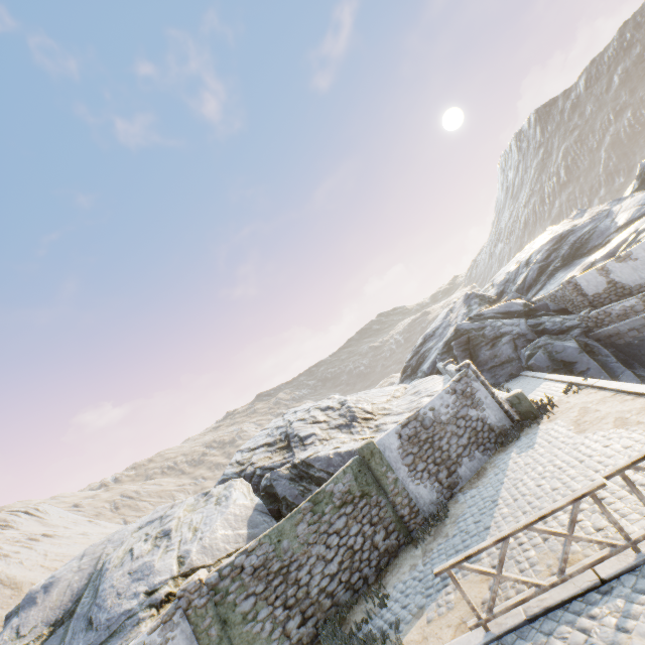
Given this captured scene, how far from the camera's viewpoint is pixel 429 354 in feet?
100

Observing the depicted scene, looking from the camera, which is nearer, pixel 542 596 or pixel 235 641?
pixel 542 596

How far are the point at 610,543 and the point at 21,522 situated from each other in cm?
7601

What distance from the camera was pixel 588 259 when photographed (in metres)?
24.0

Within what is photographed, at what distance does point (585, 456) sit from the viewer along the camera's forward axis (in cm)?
871

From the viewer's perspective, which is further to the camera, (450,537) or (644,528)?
(450,537)

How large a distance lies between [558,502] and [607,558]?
103 cm

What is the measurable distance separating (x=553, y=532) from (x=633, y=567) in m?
1.11

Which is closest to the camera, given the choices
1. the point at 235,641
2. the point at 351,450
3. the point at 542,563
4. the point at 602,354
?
the point at 542,563

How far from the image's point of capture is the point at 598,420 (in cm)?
988

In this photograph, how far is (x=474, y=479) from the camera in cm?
1149

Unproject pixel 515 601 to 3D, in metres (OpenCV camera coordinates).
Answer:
(3.44, 4.96, 5.75)

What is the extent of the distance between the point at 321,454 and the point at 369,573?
4610 mm

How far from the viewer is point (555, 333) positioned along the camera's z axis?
1961 cm

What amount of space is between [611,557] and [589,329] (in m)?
17.3

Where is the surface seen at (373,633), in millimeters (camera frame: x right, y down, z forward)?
(1151, 7031, 7293)

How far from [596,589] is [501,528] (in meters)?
2.95

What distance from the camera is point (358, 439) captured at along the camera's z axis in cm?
1498

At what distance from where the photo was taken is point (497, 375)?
21.4m

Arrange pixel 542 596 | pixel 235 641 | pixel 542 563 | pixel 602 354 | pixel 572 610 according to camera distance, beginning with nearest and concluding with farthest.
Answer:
pixel 572 610, pixel 542 596, pixel 542 563, pixel 235 641, pixel 602 354

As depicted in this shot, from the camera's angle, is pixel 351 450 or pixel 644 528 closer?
pixel 644 528

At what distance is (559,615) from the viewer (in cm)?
533

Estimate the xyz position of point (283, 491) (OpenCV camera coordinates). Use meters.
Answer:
(-1.56, 6.80, 13.00)
